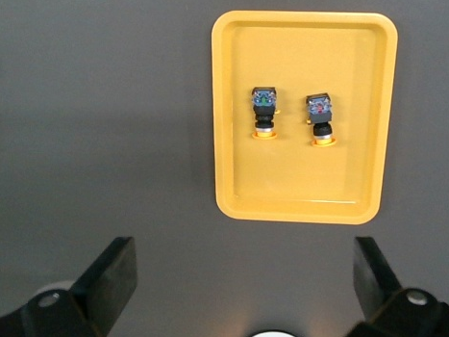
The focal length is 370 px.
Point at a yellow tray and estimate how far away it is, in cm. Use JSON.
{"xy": [303, 54], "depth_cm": 56.7}
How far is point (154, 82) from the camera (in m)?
0.599
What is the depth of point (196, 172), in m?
0.636
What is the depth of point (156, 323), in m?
0.730
